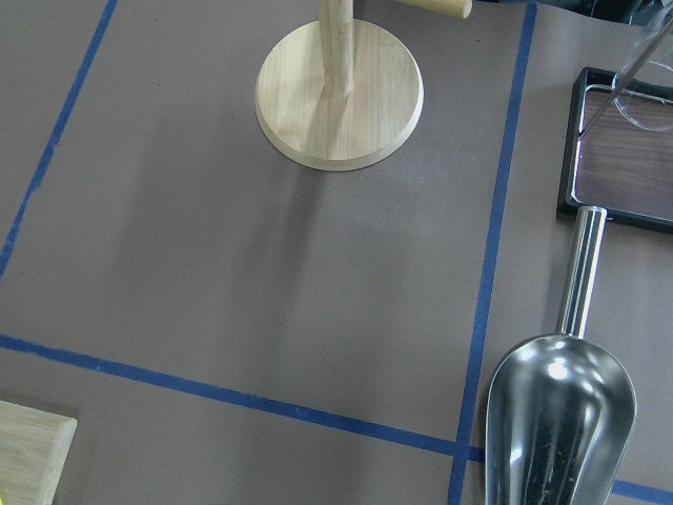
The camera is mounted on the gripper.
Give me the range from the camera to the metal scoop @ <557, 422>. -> 33.8 cm.
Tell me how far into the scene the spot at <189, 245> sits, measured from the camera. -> 40.9 cm.
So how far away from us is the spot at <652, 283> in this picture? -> 38.6 cm.
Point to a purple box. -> Not in frame.
